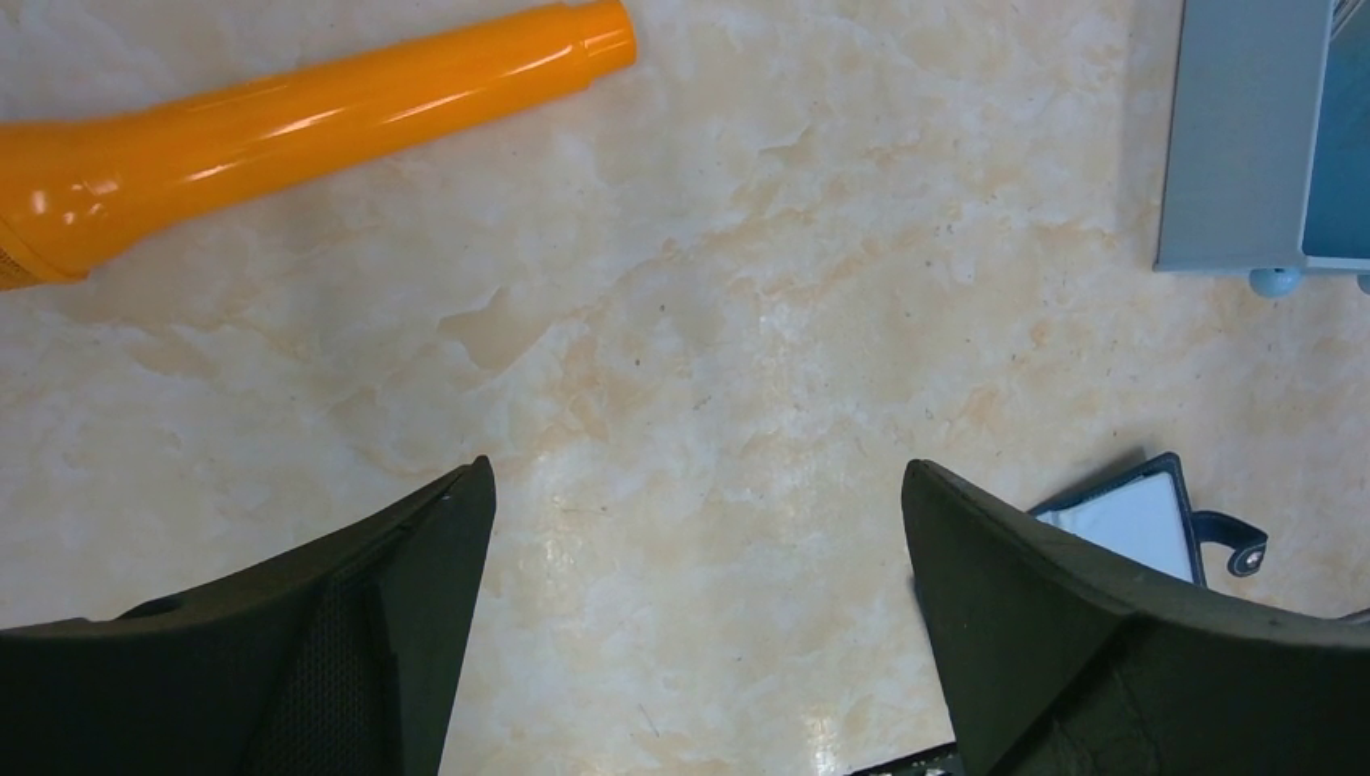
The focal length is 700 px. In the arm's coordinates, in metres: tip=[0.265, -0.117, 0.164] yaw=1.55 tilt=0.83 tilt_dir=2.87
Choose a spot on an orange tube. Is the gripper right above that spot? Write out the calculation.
Orange tube: pixel (107, 178)
Spot straight below the gripper: (600, 408)
Offset right in the picture ≈ -0.152 m
Offset up in the picture ≈ 0.076 m
Picture right, in the arm's axes = (cos(yaw), sin(yaw)) = (cos(1.55), sin(1.55)) = (0.021, 1.000)
Picture up, in the arm's axes = (-sin(yaw), cos(yaw)) = (-1.000, 0.021)
Move = offset right × picture right + offset up × picture up = -0.152 × (0.021, 1.000) + 0.076 × (-1.000, 0.021) = (-0.079, -0.150) m
New position = tip + move = (0.265, -0.117) + (-0.079, -0.150) = (0.186, -0.267) m
Distance to move = √((-0.079)² + (-0.150)²) = 0.170 m
Lined up (within 0.02 m)? 0.170 ≥ 0.02, so no
